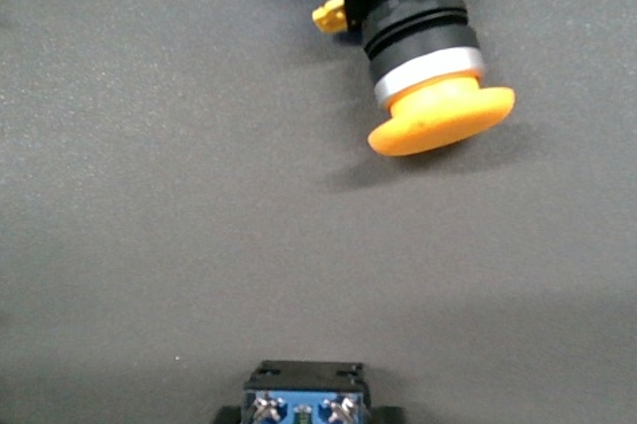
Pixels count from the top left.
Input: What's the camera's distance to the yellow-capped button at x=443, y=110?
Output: roughly 12.8cm
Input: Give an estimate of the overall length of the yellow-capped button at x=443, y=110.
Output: roughly 3.7cm
